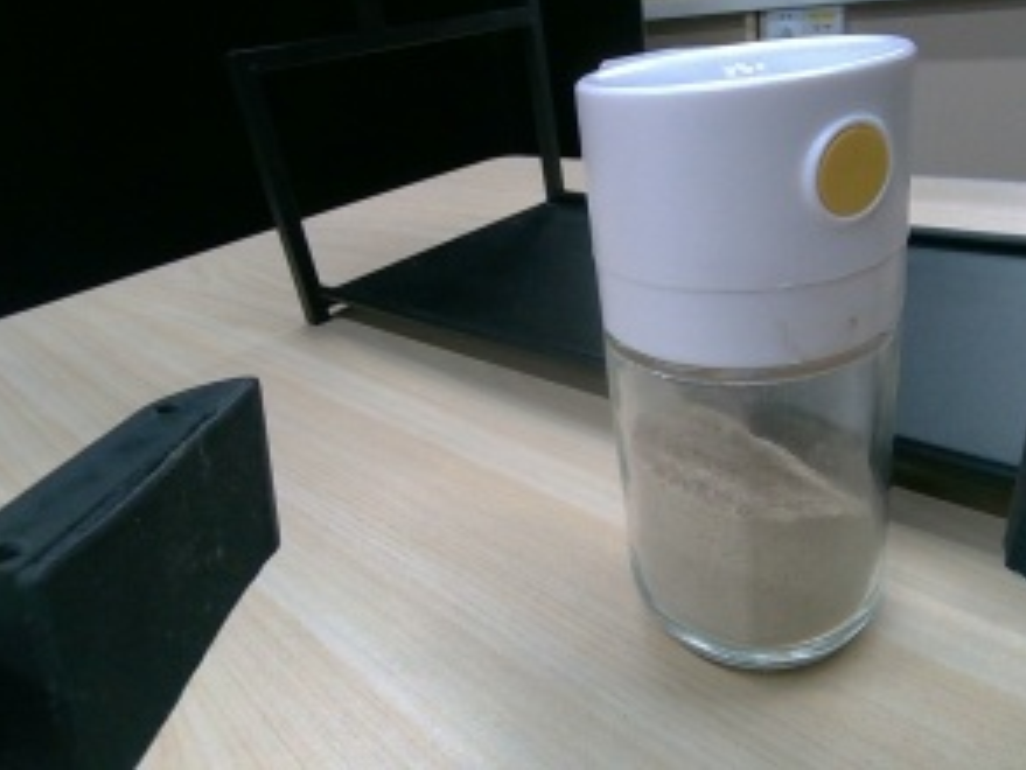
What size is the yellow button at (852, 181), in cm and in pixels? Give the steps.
Actual size ≈ 1.5 cm
Edges: (852, 124), (852, 215)
Apparent size = 215 - 124 = 91 px
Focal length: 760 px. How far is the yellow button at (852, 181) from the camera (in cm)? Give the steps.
Distance from the camera = focal length × actual size / apparent size = 760 × 1.5 / 91 = 12.5 cm
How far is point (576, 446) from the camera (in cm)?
28.1
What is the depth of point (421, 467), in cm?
28.1
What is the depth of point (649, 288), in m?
0.144
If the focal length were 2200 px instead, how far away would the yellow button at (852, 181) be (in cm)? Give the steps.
Distance from the camera = focal length × actual size / apparent size = 2200 × 1.5 / 91 = 36.3 cm
